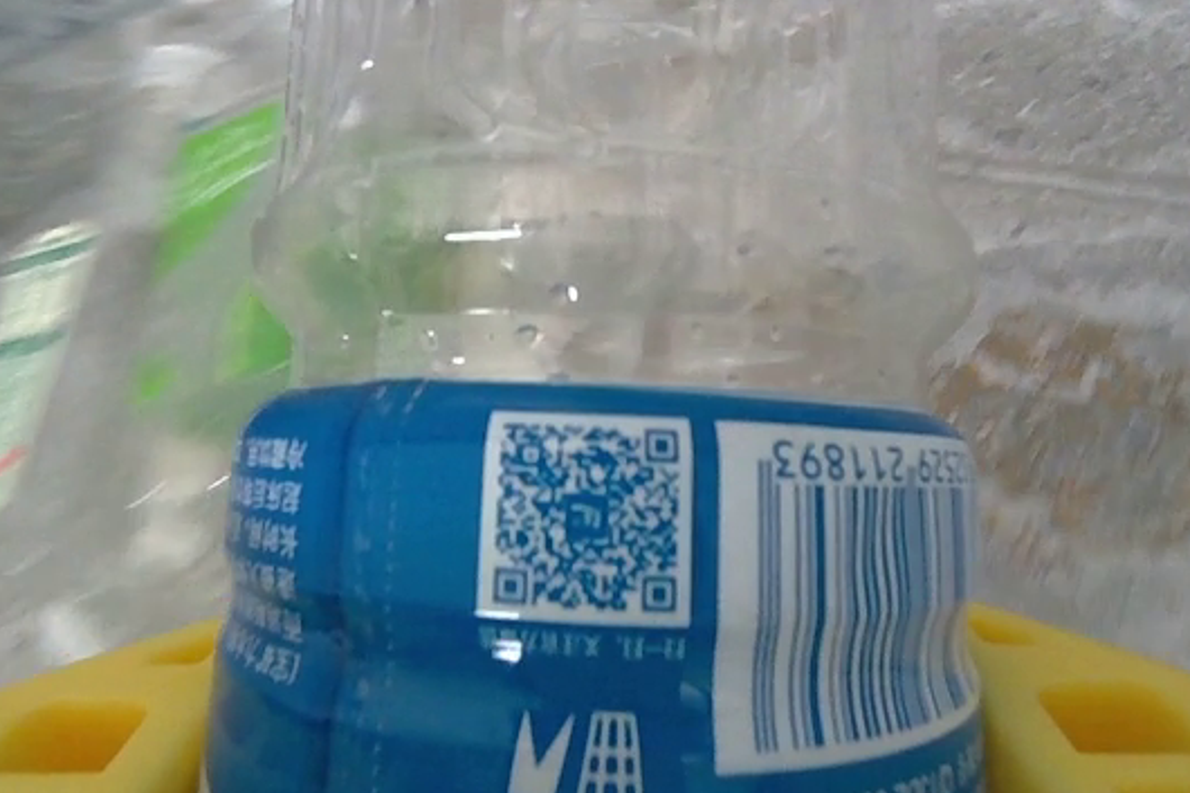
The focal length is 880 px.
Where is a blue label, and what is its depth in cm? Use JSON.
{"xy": [544, 618], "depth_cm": 5.3}
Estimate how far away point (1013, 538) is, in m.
0.163
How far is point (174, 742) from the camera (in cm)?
6.7
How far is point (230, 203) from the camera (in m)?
0.203
